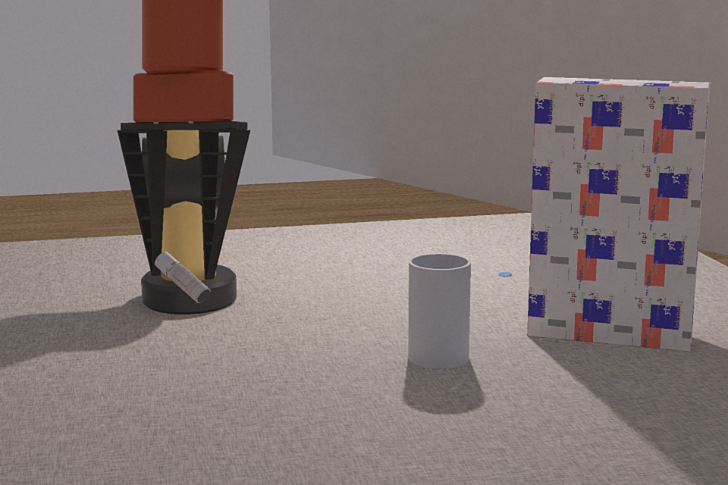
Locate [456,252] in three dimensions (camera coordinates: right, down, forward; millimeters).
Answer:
(136, 15, 1719)

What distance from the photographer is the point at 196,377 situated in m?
1.235

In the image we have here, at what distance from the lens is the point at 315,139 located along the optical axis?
6328mm

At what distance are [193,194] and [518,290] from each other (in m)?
0.439

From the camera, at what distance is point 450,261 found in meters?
1.292

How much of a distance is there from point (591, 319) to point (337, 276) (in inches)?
15.68

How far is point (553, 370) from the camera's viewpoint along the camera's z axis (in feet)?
4.112

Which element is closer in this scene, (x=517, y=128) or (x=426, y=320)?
(x=426, y=320)

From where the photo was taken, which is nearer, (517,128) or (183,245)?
(183,245)

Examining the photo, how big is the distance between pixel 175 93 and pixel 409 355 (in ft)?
1.604

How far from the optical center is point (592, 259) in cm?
131.4

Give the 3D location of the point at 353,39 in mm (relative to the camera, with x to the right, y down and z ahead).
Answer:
(-56, -1030, 5956)

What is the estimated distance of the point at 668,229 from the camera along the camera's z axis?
1.281 m

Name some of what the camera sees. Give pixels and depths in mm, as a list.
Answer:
- battery (182,277): 917 mm

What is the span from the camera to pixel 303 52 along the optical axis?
627.6 centimetres

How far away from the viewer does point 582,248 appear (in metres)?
1.315

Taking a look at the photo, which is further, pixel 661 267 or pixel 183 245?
pixel 183 245

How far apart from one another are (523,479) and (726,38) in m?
3.706
